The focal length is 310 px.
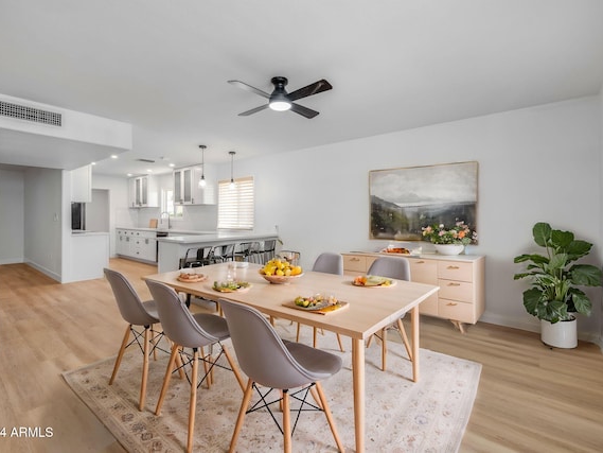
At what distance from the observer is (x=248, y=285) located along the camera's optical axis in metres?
2.26

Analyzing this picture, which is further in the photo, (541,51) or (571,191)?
(571,191)

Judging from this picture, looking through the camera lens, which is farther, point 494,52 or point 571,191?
point 571,191

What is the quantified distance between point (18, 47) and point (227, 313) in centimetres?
251

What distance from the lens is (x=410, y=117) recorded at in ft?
12.1

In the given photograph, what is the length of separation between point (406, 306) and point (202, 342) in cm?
121

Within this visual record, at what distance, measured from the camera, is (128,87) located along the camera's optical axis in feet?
9.73

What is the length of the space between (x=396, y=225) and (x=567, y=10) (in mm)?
2838

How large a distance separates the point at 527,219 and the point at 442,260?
104 centimetres

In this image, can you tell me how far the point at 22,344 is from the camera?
3.19 meters

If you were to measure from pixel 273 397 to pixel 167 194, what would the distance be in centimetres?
766

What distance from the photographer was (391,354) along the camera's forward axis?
111 inches

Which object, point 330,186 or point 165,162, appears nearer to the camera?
point 330,186

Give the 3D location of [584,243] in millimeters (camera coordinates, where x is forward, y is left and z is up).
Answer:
(2833, -2689, -161)

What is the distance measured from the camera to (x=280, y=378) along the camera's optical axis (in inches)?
57.2

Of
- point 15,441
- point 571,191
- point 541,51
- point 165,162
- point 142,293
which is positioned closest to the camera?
point 15,441

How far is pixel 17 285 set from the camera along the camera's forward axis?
5.73 metres

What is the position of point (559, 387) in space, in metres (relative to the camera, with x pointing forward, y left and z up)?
(2.23, -1.92, -1.20)

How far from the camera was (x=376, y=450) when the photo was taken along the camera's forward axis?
65.8 inches

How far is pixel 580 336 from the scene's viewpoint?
3.05 metres

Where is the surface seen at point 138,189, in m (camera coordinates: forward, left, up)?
(8.97, 4.55, 1.04)

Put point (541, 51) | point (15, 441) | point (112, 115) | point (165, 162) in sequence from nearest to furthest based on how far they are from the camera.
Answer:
point (15, 441) < point (541, 51) < point (112, 115) < point (165, 162)

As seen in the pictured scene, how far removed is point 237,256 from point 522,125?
13.2 feet
